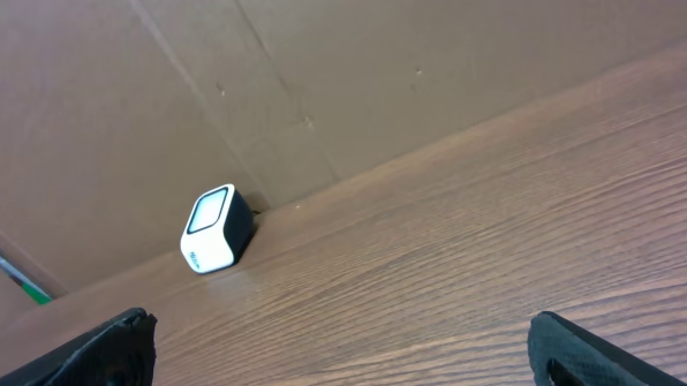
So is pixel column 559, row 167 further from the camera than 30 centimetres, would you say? yep
